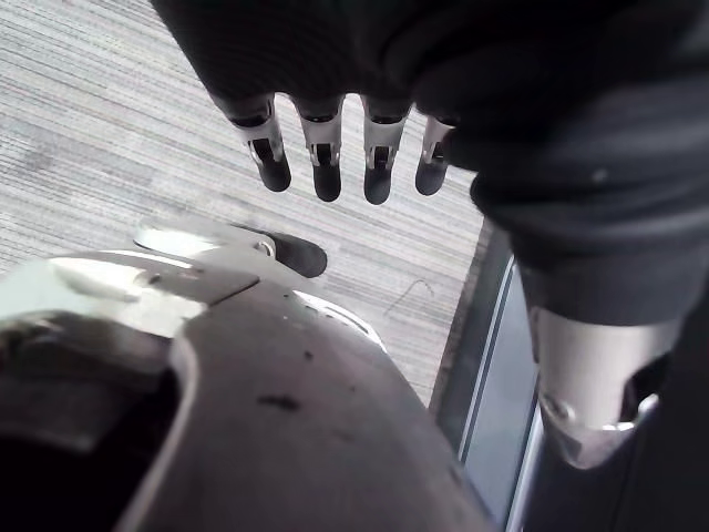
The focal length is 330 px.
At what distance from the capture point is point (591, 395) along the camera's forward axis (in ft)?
0.245

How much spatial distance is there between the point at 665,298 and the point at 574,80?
1.69 inches

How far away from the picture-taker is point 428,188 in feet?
0.599

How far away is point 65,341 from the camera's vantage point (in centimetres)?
8.4

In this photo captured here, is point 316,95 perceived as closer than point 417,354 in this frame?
Yes

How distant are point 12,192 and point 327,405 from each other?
0.604 meters

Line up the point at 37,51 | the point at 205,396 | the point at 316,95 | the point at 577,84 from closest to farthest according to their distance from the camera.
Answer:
the point at 577,84 → the point at 205,396 → the point at 316,95 → the point at 37,51

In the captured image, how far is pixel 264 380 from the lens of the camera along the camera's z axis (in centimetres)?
7.9

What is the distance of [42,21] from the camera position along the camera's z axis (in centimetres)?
44.7

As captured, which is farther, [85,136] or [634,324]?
[85,136]

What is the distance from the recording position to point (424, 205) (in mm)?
587

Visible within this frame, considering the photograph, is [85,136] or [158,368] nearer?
[158,368]

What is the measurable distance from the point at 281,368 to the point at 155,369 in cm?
3.1

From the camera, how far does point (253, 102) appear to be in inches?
4.15

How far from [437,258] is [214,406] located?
21.86 inches

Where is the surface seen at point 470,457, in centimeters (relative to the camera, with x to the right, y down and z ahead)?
(14.8, 25.4, 46.8)

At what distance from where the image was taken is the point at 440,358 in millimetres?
595

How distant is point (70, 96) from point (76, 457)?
0.602m

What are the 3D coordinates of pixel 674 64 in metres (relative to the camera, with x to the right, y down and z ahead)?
(0.039, -0.027, 0.042)

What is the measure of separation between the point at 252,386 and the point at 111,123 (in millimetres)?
573

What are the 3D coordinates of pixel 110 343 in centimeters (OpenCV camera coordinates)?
(-6.7, 1.8, 8.8)

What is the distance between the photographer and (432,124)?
0.132 m

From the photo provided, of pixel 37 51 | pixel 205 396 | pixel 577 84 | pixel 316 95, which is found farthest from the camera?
pixel 37 51
